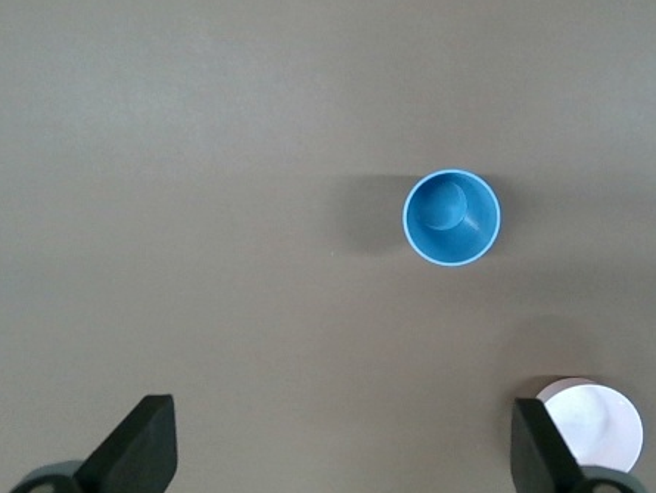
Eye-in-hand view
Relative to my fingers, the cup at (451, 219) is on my right.
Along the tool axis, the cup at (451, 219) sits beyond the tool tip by 43.1cm.
